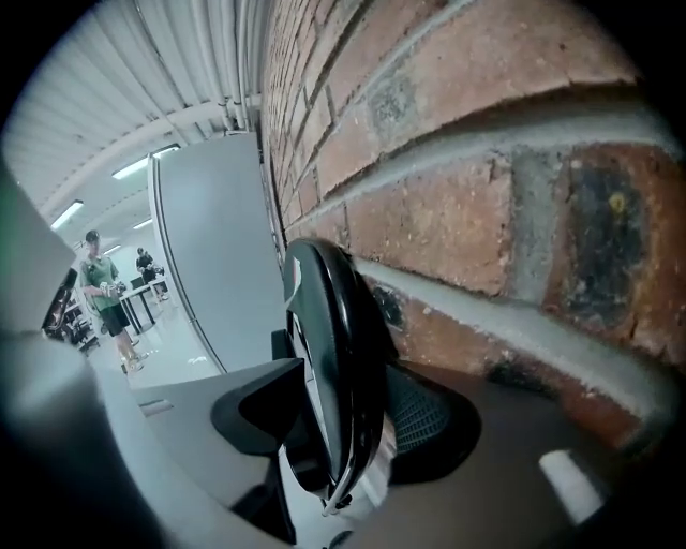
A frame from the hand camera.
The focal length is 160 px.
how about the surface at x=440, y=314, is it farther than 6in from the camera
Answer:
No.
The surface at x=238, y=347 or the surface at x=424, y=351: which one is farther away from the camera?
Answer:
The farther one is the surface at x=238, y=347.
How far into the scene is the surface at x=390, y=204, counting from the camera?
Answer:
Roughly 3.1in.
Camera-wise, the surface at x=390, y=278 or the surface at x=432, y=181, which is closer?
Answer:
I'd say the surface at x=432, y=181.
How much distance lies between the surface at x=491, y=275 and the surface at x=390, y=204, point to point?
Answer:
approx 2.3in
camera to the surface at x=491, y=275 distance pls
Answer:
About 1.7in.
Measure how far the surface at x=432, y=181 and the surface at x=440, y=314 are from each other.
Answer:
roughly 2.2in
